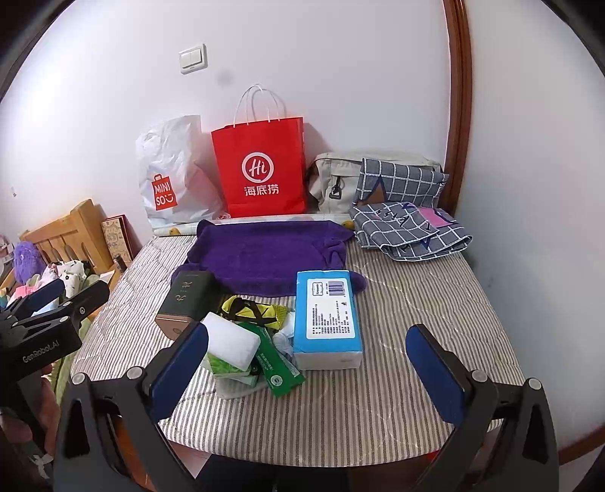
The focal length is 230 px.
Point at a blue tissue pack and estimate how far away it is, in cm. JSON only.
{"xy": [326, 327], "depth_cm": 30.4}
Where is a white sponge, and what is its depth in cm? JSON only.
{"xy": [231, 342], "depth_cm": 27.3}
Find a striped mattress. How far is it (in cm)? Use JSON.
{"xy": [374, 414], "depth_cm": 25.3}
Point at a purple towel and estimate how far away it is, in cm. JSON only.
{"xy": [257, 258], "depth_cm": 51.5}
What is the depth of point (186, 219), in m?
0.60
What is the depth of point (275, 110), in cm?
57.0
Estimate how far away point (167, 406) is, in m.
0.06
